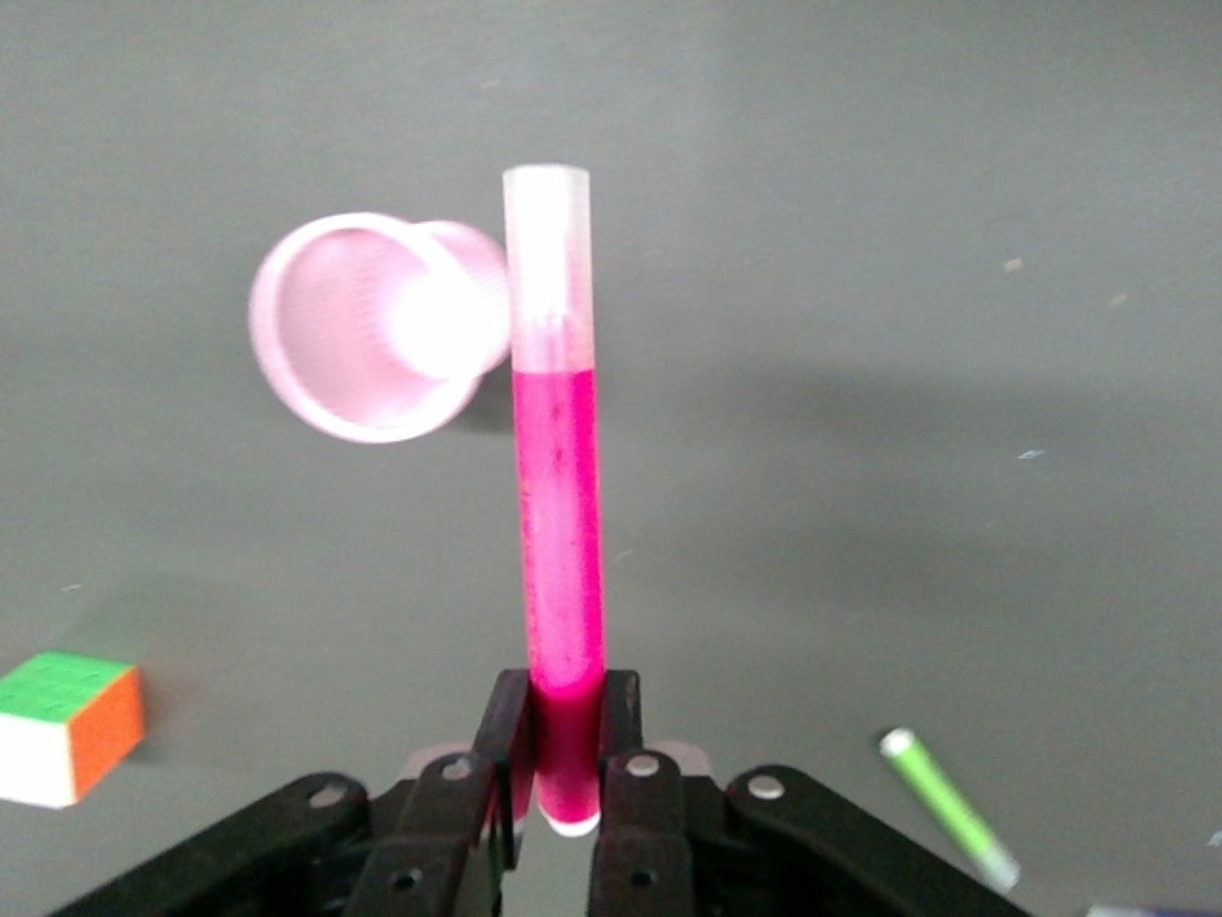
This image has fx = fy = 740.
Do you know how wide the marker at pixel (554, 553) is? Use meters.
0.015
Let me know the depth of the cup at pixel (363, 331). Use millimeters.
375
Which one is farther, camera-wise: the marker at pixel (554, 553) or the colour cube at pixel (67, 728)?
colour cube
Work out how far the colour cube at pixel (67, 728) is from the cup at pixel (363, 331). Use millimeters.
294
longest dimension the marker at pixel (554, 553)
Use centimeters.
13.1
